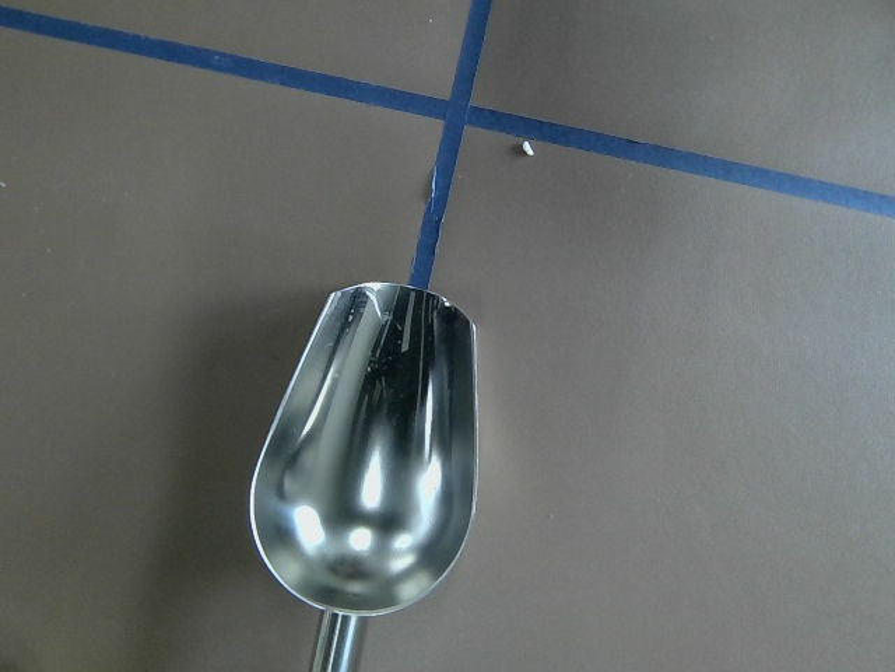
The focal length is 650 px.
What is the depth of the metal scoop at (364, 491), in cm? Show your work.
Actual size: about 15.8 cm
Edges: (320, 625), (430, 293)
Size in pixels = sqrt((430 - 320)^2 + (625 - 293)^2) = 350 px
Depth = focal length * actual size / size in pixels = 650 * 15.8 / 350 = 29.3 cm
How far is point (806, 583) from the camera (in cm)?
32.4
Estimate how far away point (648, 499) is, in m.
0.324
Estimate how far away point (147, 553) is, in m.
0.325
